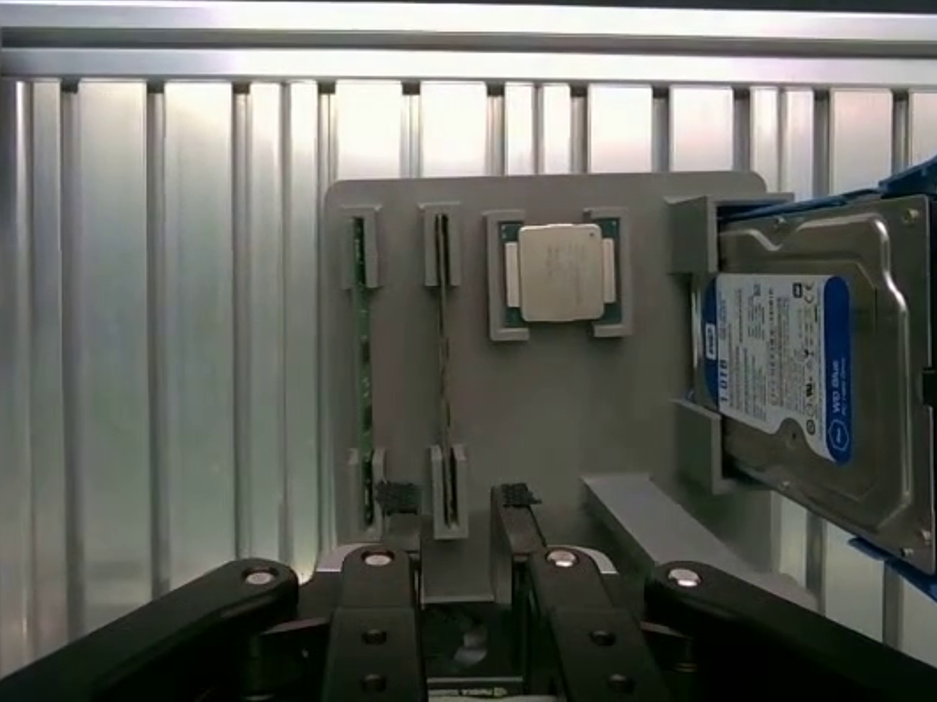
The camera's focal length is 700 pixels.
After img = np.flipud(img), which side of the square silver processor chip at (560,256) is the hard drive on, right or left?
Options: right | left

right

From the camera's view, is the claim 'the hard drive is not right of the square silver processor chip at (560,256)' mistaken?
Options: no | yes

yes

